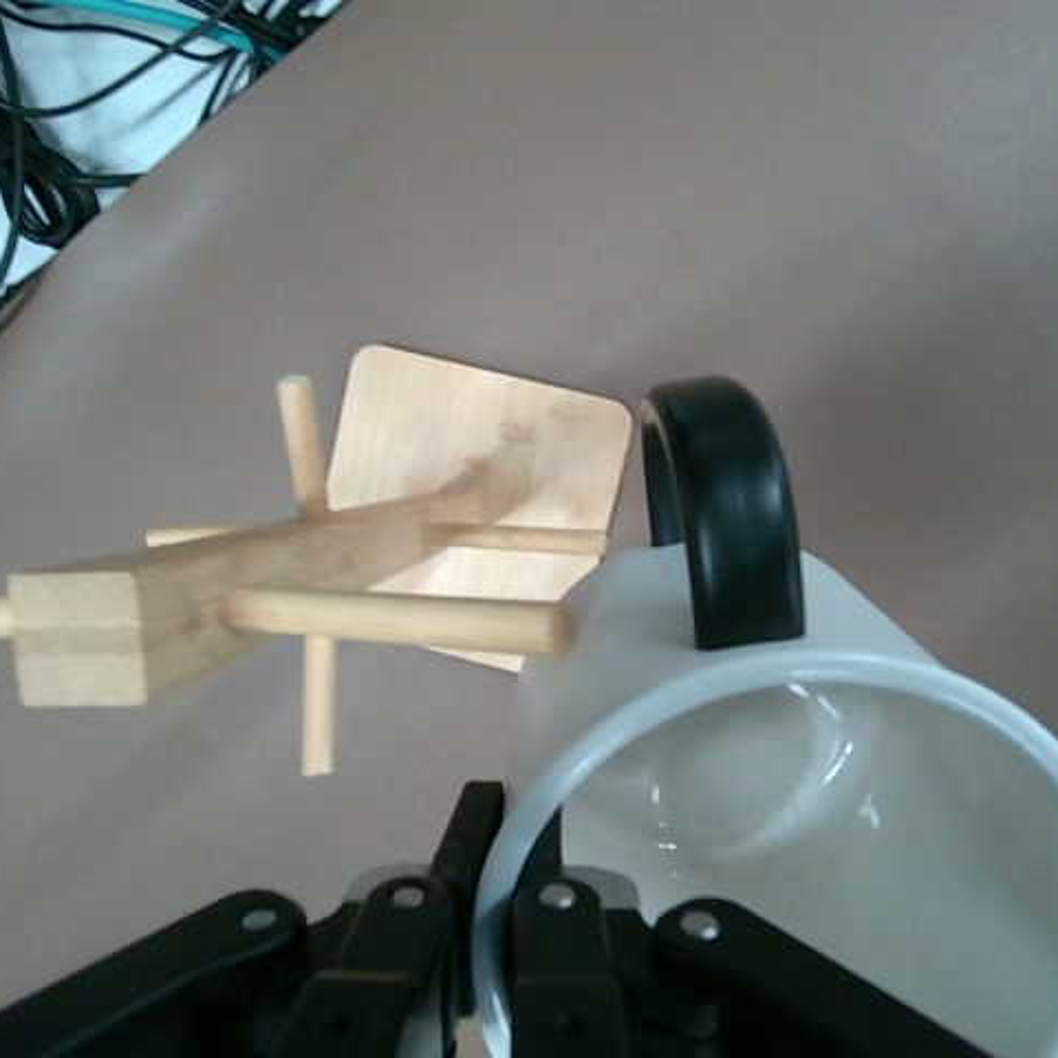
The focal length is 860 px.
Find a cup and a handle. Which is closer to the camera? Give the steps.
Cup: at (741, 737), depth ≈ 19.6 cm
Handle: at (717, 472), depth ≈ 11.9 cm
Depths: 11.9 < 19.6
Answer: handle
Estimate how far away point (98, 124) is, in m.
0.497
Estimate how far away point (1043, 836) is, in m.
0.137
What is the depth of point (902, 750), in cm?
17.8
